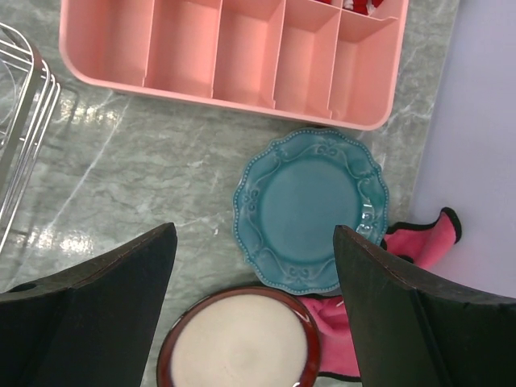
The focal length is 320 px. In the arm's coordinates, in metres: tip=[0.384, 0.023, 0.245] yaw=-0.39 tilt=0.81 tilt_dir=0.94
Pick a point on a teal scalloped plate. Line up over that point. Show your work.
Teal scalloped plate: pixel (310, 211)
Going straight down, the gripper lands at: (214, 189)
Error right in the image ≈ 0.121 m
Error up in the image ≈ -0.030 m
Image right, in the arm's axes = (cos(yaw), sin(yaw)) = (cos(-0.39), sin(-0.39)) = (0.925, -0.380)
Image up, in the arm's axes = (-sin(yaw), cos(yaw)) = (0.380, 0.925)
Move = error right · image right + error up · image up = 0.121 · (0.925, -0.380) + (-0.030) · (0.380, 0.925) = (0.101, -0.074) m
Goal = tip + move = (0.384, 0.023) + (0.101, -0.074) = (0.485, -0.051) m
Distance to move = √(0.101² + (-0.074)²) = 0.125 m
Lined up before moving (within 0.02 m)? 0.125 ≥ 0.02, so no
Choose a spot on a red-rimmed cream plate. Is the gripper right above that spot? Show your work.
Red-rimmed cream plate: pixel (240, 343)
Going straight down, the gripper lands at: (214, 189)
Error right in the image ≈ 0.030 m
Error up in the image ≈ -0.193 m
Image right, in the arm's axes = (cos(yaw), sin(yaw)) = (cos(-0.39), sin(-0.39)) = (0.925, -0.380)
Image up, in the arm's axes = (-sin(yaw), cos(yaw)) = (0.380, 0.925)
Move = error right · image right + error up · image up = 0.030 · (0.925, -0.380) + (-0.193) · (0.380, 0.925) = (-0.046, -0.190) m
Goal = tip + move = (0.384, 0.023) + (-0.046, -0.190) = (0.338, -0.167) m
Distance to move = √((-0.046)² + (-0.190)²) = 0.195 m
Lined up (within 0.02 m)? 0.195 ≥ 0.02, so no
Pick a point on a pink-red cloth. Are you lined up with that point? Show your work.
Pink-red cloth: pixel (419, 243)
Going straight down, the gripper lands at: (214, 189)
Error right in the image ≈ 0.271 m
Error up in the image ≈ -0.077 m
Image right, in the arm's axes = (cos(yaw), sin(yaw)) = (cos(-0.39), sin(-0.39)) = (0.925, -0.380)
Image up, in the arm's axes = (-sin(yaw), cos(yaw)) = (0.380, 0.925)
Move = error right · image right + error up · image up = 0.271 · (0.925, -0.380) + (-0.077) · (0.380, 0.925) = (0.221, -0.174) m
Goal = tip + move = (0.384, 0.023) + (0.221, -0.174) = (0.605, -0.151) m
Distance to move = √(0.221² + (-0.174)²) = 0.281 m
Lined up (within 0.02 m)? 0.281 ≥ 0.02, so no
